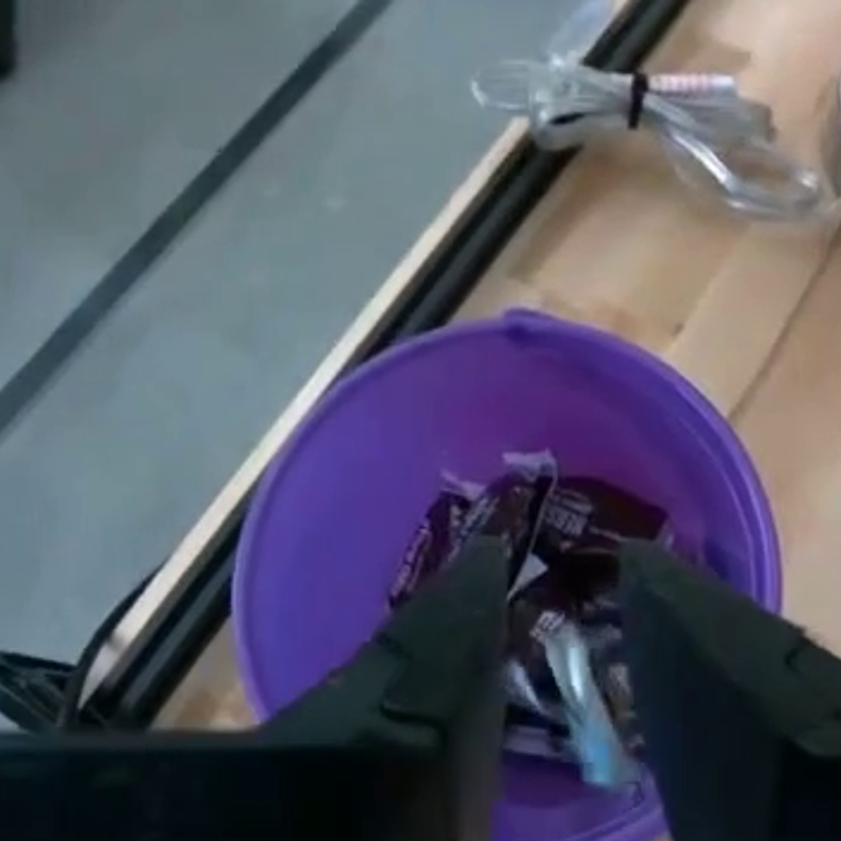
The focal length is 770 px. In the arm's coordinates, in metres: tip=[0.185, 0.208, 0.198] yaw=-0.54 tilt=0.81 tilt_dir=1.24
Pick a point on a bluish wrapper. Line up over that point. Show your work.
Bluish wrapper: pixel (580, 699)
Where the gripper would land: (640, 708)
Offset right in the image ≈ -0.017 m
Offset up in the image ≈ -0.001 m
Image right, in the arm's axes = (cos(yaw), sin(yaw)) = (cos(-0.54), sin(-0.54)) = (0.858, -0.514)
Image up, in the arm's axes = (-sin(yaw), cos(yaw)) = (0.514, 0.858)
Move = offset right × image right + offset up × image up = -0.017 × (0.858, -0.514) + (-0.001) × (0.514, 0.858) = (-0.015, 0.008) m
New position = tip + move = (0.185, 0.208) + (-0.015, 0.008) = (0.170, 0.216) m
Length of the move = √((-0.015)² + 0.008²) = 0.017 m
Lined up before moving (within 0.02 m)? 0.017 < 0.02, so yes
